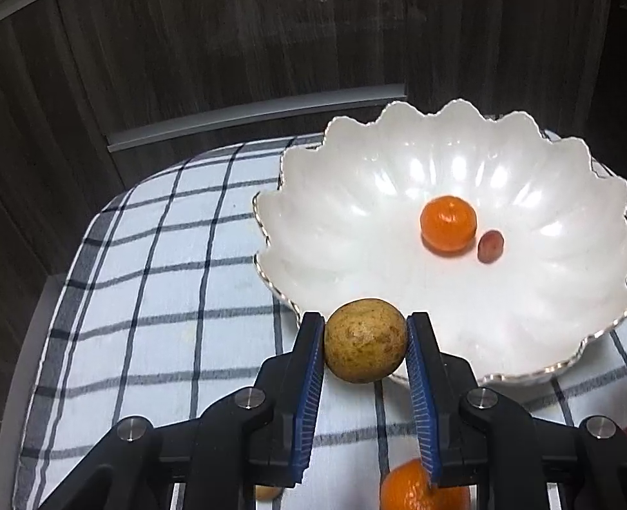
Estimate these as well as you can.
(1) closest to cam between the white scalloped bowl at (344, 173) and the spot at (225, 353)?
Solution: spot at (225, 353)
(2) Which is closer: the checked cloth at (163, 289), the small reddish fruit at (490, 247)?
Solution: small reddish fruit
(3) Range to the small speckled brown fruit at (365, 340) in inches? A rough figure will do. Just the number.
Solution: 4
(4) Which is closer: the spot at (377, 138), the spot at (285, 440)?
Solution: spot at (285, 440)
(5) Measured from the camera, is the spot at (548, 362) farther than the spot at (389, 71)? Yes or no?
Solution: no
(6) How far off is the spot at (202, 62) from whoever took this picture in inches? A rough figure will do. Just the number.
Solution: 24
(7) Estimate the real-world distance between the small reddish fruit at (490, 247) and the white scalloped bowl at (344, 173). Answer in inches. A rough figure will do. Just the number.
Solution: 6
